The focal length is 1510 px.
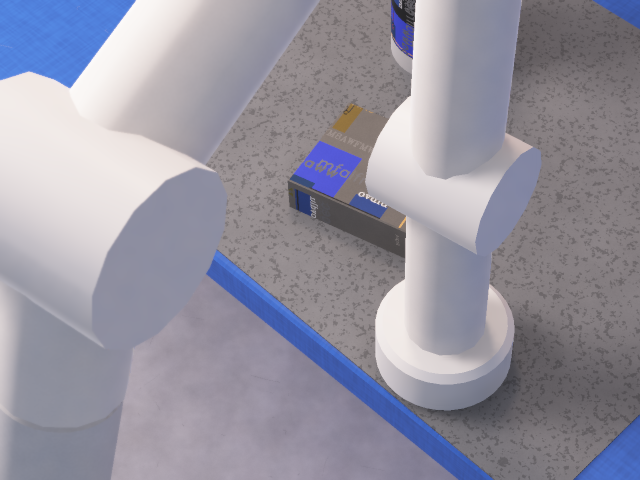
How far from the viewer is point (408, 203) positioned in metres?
0.728

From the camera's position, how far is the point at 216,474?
1.531 m

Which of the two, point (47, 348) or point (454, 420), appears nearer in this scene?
point (47, 348)

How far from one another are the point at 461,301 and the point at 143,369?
2.854 ft

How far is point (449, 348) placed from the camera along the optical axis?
2.700 feet

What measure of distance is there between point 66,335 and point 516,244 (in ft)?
1.676

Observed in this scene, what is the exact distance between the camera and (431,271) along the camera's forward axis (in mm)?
771

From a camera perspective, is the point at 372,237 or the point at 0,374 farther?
the point at 372,237

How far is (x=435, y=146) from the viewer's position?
2.290 feet

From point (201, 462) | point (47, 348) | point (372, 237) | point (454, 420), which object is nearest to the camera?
point (47, 348)

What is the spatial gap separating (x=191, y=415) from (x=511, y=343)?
787 mm

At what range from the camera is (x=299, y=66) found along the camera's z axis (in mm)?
1014

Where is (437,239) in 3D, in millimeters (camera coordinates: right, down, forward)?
(58, 0, 748)

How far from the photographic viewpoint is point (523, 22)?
1.033m

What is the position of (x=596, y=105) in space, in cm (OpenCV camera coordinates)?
(18.0, -8.8, 98.4)

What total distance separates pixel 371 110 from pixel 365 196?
0.323ft

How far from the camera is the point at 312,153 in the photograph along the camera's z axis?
0.931 m

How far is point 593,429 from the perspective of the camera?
836 millimetres

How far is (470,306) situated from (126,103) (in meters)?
0.398

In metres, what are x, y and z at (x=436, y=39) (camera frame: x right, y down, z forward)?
(0.050, -0.086, 0.648)

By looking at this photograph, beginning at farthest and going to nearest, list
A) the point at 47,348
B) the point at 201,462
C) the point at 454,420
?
the point at 201,462
the point at 454,420
the point at 47,348

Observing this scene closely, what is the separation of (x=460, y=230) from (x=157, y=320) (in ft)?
0.967
